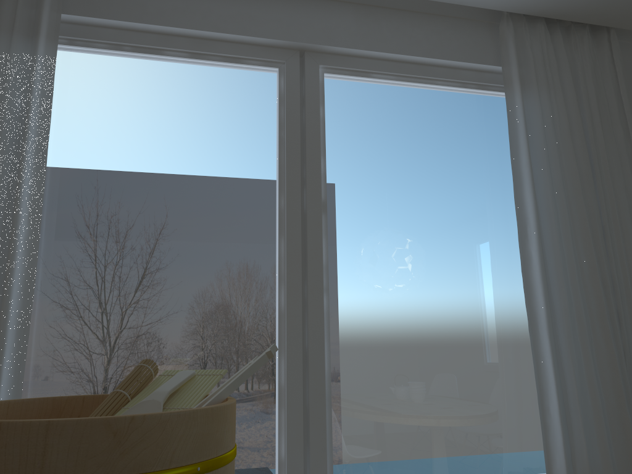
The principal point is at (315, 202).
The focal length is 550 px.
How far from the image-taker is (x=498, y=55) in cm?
266

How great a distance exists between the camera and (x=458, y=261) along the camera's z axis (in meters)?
2.42

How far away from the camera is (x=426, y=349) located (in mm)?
2279

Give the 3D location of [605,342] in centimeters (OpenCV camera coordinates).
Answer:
(120, 58, 226)

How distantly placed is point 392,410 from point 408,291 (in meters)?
0.49

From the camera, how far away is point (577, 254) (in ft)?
7.80

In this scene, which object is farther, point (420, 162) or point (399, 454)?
point (420, 162)

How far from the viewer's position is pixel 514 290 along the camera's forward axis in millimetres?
2451

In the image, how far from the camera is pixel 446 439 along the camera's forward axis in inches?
86.7

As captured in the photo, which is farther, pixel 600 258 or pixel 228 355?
pixel 600 258

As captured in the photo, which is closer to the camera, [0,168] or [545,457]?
[0,168]

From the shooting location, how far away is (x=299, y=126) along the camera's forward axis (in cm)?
237

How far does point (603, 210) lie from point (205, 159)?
179 centimetres

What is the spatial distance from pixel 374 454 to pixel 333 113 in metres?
1.43

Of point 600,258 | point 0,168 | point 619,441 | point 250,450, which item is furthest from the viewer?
point 600,258

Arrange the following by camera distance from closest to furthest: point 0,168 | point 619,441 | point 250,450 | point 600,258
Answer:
point 0,168, point 250,450, point 619,441, point 600,258

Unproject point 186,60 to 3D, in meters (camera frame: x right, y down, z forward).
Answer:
(-0.56, -0.61, 2.36)

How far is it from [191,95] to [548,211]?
163cm

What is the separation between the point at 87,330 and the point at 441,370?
1401 millimetres

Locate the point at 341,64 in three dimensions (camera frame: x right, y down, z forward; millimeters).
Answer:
(117, -632, 2501)

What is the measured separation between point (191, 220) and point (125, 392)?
1.37m

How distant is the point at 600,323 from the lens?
7.50 ft

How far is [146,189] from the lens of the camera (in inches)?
85.5
